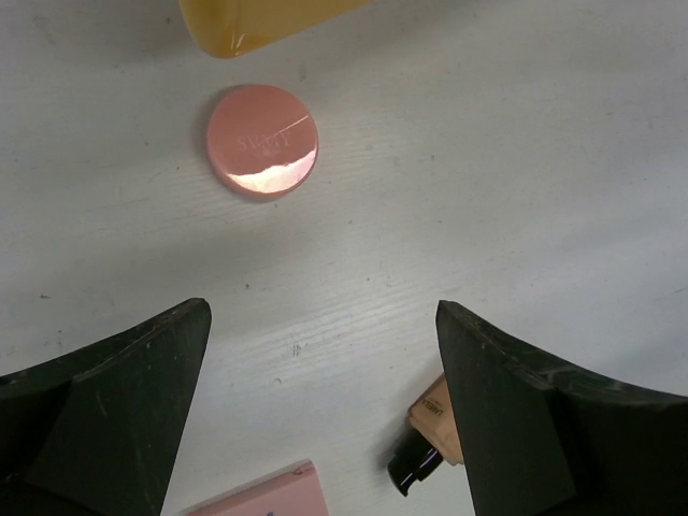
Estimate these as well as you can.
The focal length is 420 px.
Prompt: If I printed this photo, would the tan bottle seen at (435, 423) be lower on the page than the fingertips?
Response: yes

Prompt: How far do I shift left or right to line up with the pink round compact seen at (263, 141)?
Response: 3.1 cm to the left

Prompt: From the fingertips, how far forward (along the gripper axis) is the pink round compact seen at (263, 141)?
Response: 9.5 cm

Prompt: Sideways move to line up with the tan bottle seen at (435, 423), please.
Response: 6.1 cm to the right

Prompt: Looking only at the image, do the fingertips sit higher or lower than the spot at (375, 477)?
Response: higher

